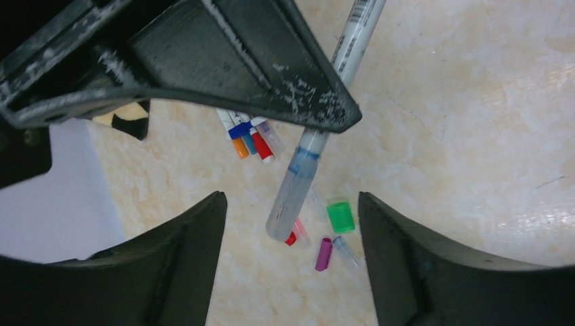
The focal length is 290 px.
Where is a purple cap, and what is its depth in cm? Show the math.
Location: (324, 256)
Edges: (320, 271), (328, 238)
Size in pixels = √((328 − 320)² + (271 − 238)²) = 34 px
True size ≈ 4.2 cm
Depth = focal length × true size / size in pixels = 290 × 4.2 / 34 = 35.8 cm
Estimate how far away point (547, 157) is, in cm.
23.5
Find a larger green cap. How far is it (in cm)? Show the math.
Location: (340, 214)
Edges: (336, 202), (345, 232)
Size in pixels = √((345 − 336)² + (232 − 202)²) = 31 px
True size ≈ 3.4 cm
Depth = focal length × true size / size in pixels = 290 × 3.4 / 31 = 31.8 cm
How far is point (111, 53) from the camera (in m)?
0.10
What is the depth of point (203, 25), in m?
0.10
